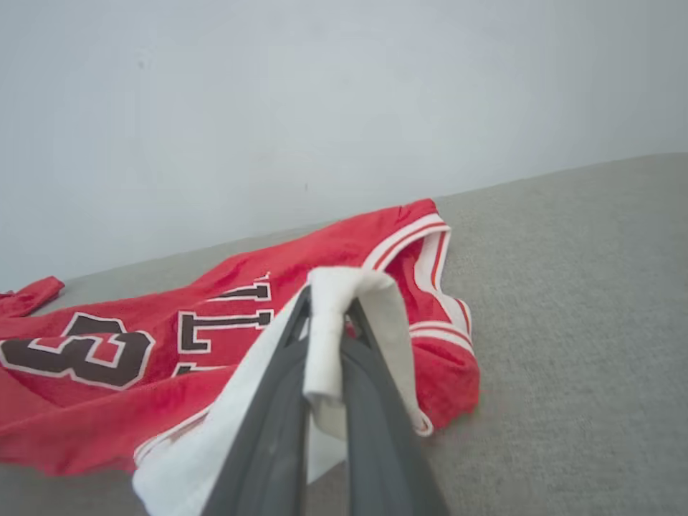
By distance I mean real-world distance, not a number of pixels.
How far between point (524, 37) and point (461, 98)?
0.108 m

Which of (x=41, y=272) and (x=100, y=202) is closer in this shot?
(x=100, y=202)

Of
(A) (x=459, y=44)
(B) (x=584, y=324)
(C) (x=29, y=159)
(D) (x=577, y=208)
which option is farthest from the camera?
(C) (x=29, y=159)

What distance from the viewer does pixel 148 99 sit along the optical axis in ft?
1.888

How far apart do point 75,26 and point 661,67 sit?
2.830 ft

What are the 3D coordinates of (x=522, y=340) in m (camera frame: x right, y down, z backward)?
(0.106, 0.049, -0.204)

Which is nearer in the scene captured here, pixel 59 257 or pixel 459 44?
pixel 459 44

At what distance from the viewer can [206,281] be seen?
31.1 cm

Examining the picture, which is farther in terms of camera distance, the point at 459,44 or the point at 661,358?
the point at 459,44

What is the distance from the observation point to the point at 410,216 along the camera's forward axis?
287 mm

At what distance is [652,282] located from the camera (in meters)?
0.219

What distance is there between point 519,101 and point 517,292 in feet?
1.358

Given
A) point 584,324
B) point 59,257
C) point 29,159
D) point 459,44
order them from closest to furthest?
point 584,324, point 459,44, point 29,159, point 59,257

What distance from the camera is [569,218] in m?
0.307

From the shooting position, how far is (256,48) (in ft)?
1.741

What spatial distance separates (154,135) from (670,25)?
2.568 ft

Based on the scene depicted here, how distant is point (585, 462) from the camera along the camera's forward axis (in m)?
0.144

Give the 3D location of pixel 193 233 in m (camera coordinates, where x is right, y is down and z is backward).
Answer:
(-0.295, -0.047, -0.689)

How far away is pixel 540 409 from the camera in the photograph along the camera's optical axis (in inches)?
6.61

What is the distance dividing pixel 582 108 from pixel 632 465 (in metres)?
0.549

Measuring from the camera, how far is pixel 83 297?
43.4 cm

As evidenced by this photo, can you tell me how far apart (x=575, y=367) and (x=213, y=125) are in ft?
1.953

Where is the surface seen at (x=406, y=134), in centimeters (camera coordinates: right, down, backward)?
(9.9, -19.5, -56.9)
